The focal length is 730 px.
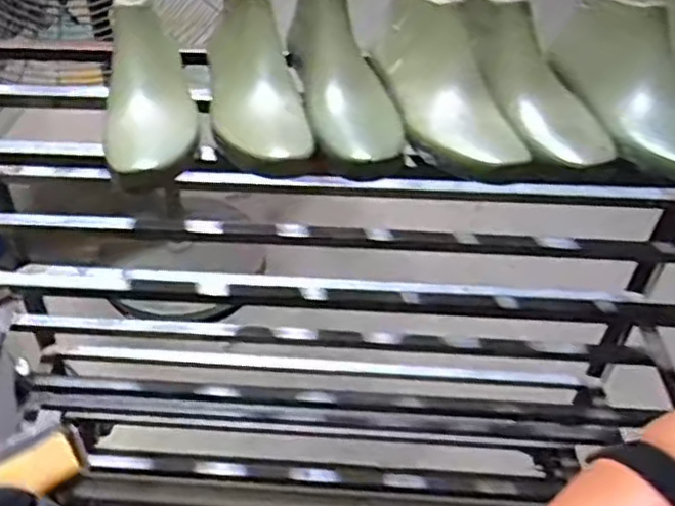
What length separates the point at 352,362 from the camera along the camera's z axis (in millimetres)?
1332

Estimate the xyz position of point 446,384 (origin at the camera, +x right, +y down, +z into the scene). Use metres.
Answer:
(0.181, 0.223, 1.361)

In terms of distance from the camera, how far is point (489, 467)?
159.7cm

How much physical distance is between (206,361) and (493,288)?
0.513 metres

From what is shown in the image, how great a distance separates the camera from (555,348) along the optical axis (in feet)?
3.834

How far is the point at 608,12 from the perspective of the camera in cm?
77.0

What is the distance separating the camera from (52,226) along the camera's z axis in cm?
94.4

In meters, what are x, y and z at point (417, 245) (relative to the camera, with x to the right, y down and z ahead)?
(0.098, -0.014, 0.970)

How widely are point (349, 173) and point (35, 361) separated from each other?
87.1 cm

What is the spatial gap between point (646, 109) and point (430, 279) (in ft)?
1.661

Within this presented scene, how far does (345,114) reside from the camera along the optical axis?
2.293ft

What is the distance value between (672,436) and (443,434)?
3.703ft

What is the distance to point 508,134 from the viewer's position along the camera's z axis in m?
0.717

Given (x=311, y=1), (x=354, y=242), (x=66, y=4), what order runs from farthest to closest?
(x=66, y=4) → (x=354, y=242) → (x=311, y=1)

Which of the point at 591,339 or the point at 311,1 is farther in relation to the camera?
the point at 591,339

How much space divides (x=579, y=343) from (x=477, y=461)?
497 millimetres

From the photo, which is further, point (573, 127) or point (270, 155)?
point (573, 127)

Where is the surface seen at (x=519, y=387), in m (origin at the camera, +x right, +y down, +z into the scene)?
(0.306, 0.225, 1.367)

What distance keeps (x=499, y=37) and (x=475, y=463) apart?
40.77 inches

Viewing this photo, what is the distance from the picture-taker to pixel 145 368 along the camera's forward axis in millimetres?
1314

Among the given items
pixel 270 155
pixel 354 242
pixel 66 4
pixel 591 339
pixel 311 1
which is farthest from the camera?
pixel 66 4

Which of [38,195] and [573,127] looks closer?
[573,127]

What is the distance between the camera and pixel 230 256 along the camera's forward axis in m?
1.153
